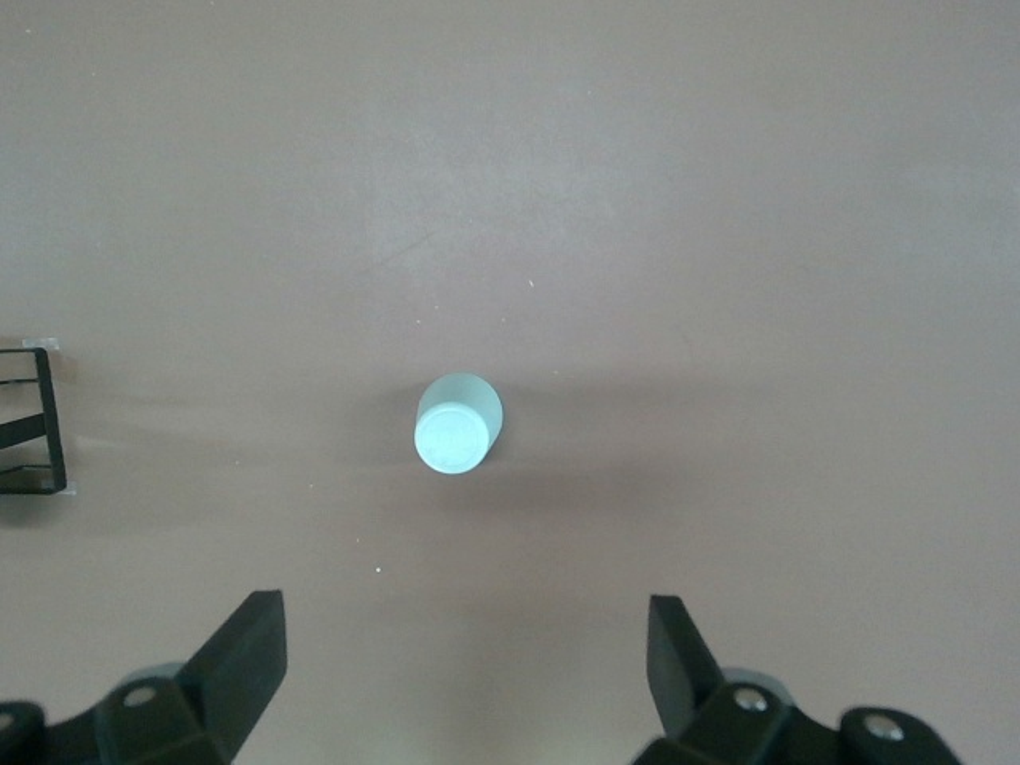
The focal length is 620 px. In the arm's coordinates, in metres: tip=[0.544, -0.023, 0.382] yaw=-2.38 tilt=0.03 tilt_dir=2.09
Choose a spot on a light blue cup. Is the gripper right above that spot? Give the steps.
Light blue cup: at (458, 426)
Where the gripper would land: (500, 389)
Gap right in the image ≈ -0.030 m
Gap up in the image ≈ -0.014 m
Image right, in the arm's axes = (cos(yaw), sin(yaw)) = (cos(-2.38), sin(-2.38)) = (-0.724, -0.690)
Image up, in the arm's axes = (-sin(yaw), cos(yaw)) = (0.690, -0.724)
Move = gap right × image right + gap up × image up = -0.030 × (-0.724, -0.690) + (-0.014) × (0.690, -0.724) = (0.012, 0.031) m
New position = tip + move = (0.544, -0.023) + (0.012, 0.031) = (0.556, 0.008) m
Distance to move = √(0.012² + 0.031²) = 0.033 m
Lined up (within 0.02 m)? 0.033 ≥ 0.02, so no
